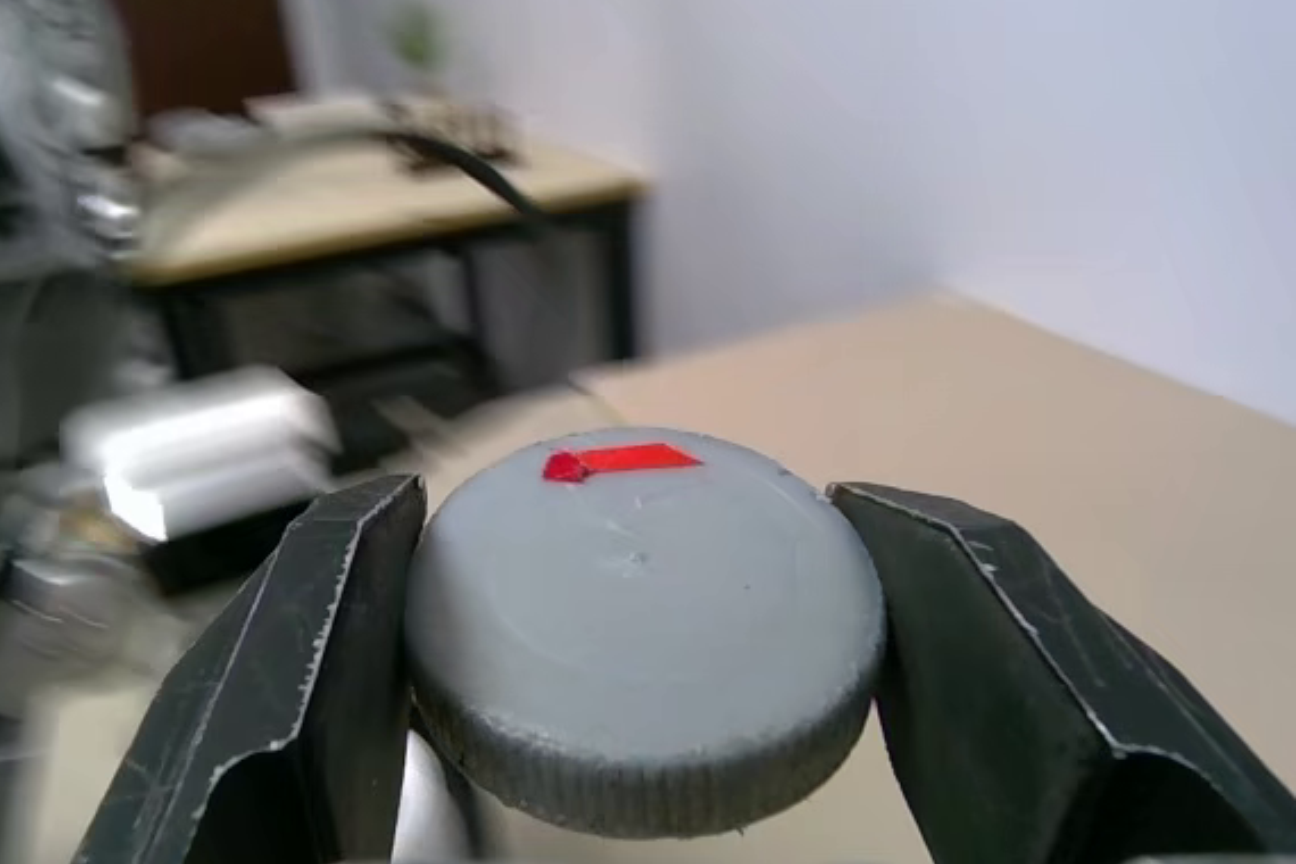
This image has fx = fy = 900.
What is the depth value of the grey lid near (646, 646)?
The grey lid near (646, 646) sits about 0.08 m away.

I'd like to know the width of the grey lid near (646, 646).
That'd be about 0.04 m.

